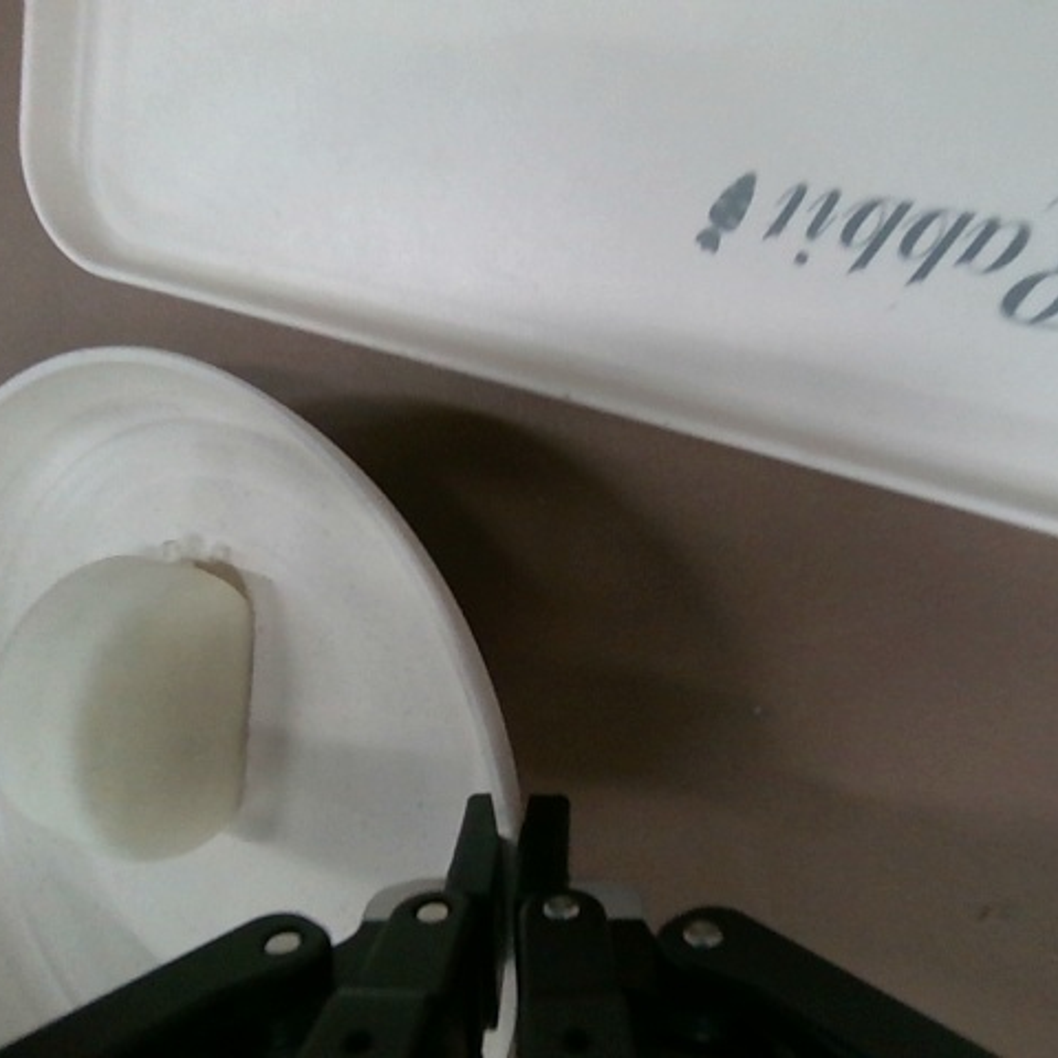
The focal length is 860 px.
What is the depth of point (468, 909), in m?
0.12
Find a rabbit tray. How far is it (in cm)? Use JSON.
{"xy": [635, 243], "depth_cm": 18.4}
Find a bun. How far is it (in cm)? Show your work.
Position in the image: (131, 706)
Opposite edges: (111, 856), (131, 555)
Span in the image = sqrt((131 - 111)^2 + (856 - 555)^2) = 302 px
Physical span: about 6.3 cm
Depth = focal length * physical span / span in the image = 860 * 6.3 / 302 = 17.9 cm
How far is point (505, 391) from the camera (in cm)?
20.3
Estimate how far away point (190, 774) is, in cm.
18.2
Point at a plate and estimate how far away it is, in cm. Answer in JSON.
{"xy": [358, 660], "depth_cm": 18.5}
